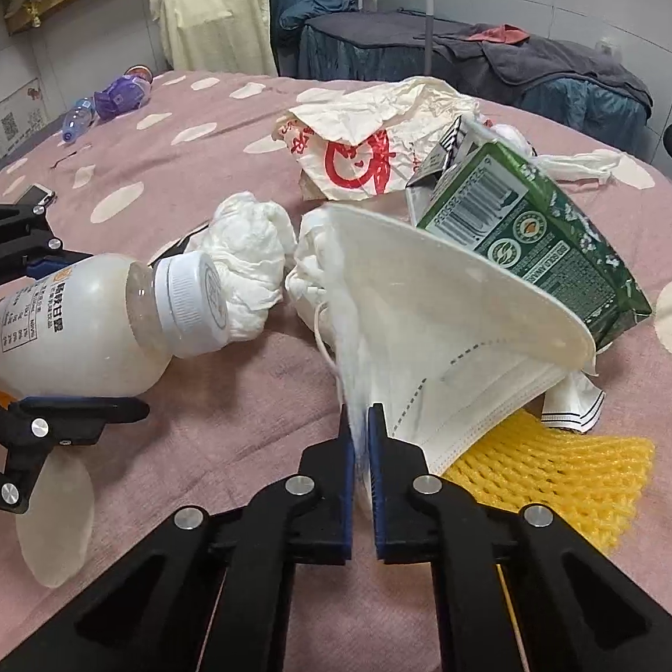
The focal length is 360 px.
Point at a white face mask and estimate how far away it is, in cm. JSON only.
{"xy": [437, 324], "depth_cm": 12.7}
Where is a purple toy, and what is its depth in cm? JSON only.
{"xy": [120, 95], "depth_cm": 53.3}
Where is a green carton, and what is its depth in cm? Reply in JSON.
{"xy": [530, 243], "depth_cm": 11.0}
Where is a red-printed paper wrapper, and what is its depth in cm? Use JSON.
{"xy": [373, 138], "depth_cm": 19.3}
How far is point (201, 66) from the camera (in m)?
1.02
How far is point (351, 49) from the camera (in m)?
1.01
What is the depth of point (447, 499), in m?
0.07
